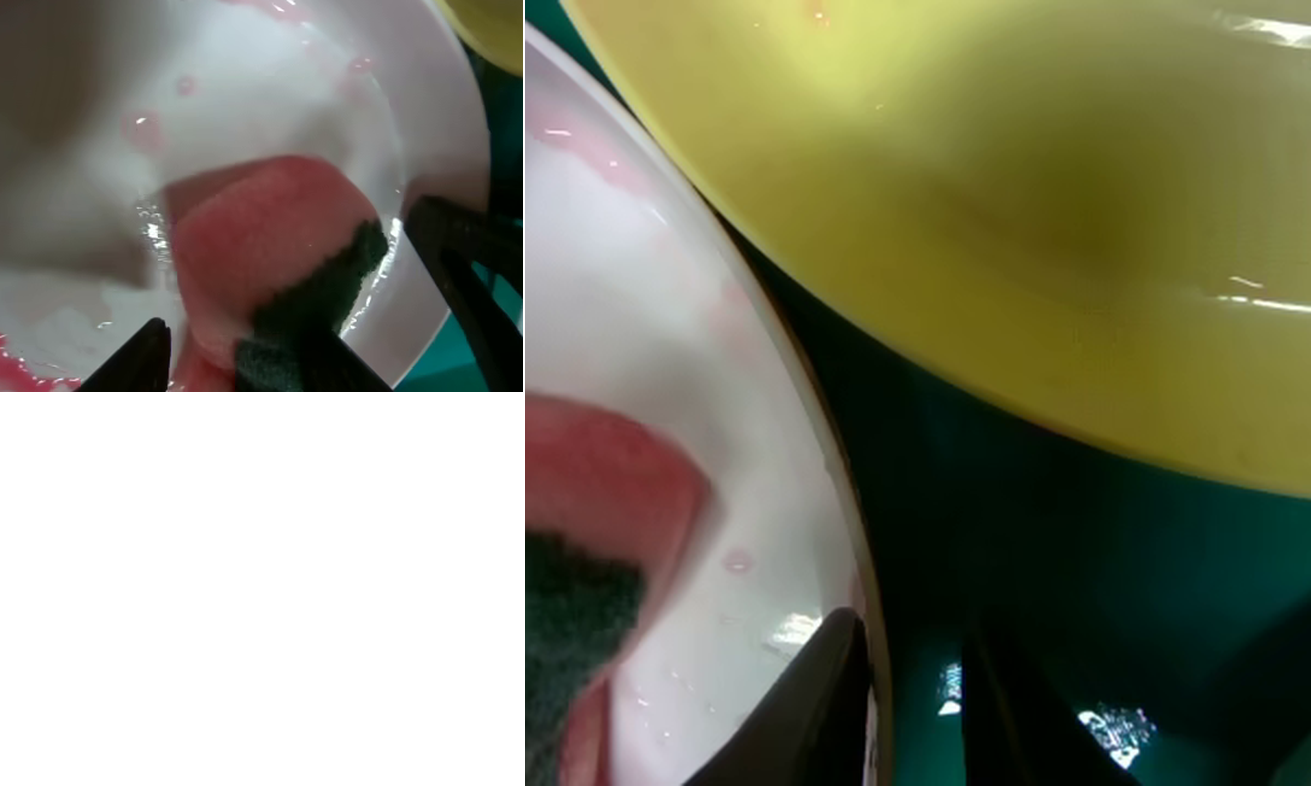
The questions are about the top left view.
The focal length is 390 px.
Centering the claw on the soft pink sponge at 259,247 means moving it 0.2 inches right and 0.9 inches up.
